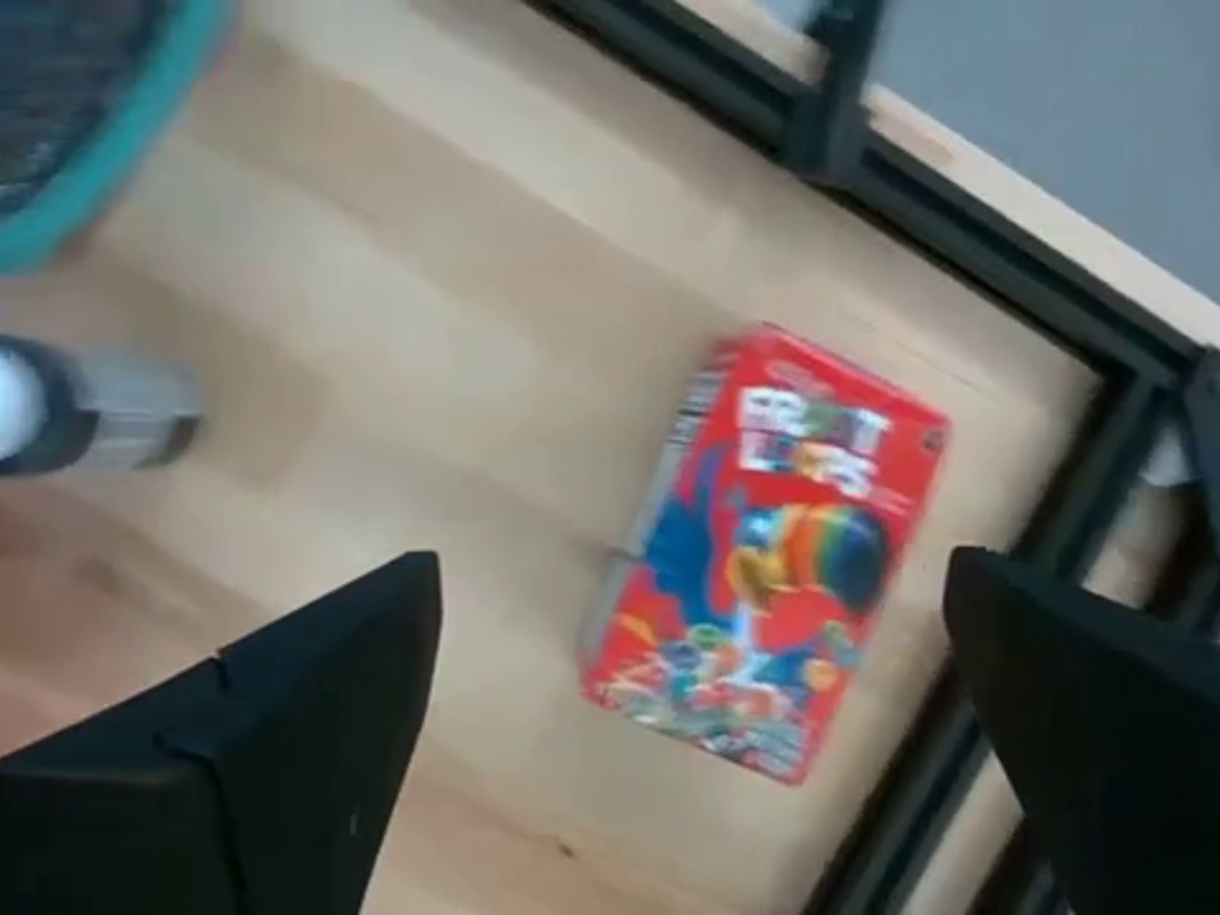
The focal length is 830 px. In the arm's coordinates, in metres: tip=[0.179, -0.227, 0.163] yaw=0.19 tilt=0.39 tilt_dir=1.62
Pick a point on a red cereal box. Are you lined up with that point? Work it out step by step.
Red cereal box: pixel (766, 552)
Spot straight below the gripper: (647, 524)
Gap right in the picture ≈ 0.035 m
Gap up in the picture ≈ -0.009 m
Picture right, in the arm's axes = (cos(yaw), sin(yaw)) = (cos(0.19), sin(0.19)) = (0.982, 0.189)
Picture up, in the arm's axes = (-sin(yaw), cos(yaw)) = (-0.189, 0.982)
Move = gap right · picture right + gap up · picture up = 0.035 · (0.982, 0.189) + (-0.009) · (-0.189, 0.982) = (0.036, -0.002) m
Goal = tip + move = (0.179, -0.227) + (0.036, -0.002) = (0.215, -0.229) m
Distance to move = √(0.036² + (-0.002)²) = 0.036 m
Lined up (within 0.02 m)? 0.036 ≥ 0.02, so no
